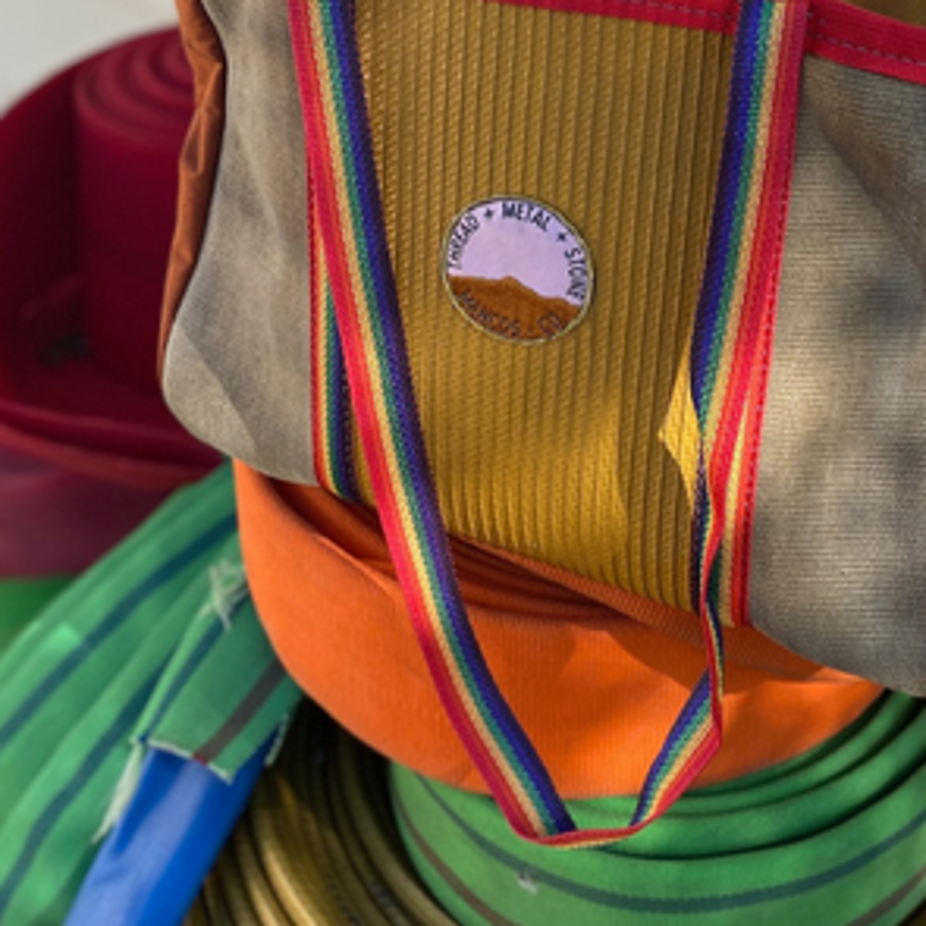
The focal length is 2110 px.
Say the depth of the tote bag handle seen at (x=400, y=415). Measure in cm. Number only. 83.3
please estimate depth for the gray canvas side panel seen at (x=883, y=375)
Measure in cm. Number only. 78.8
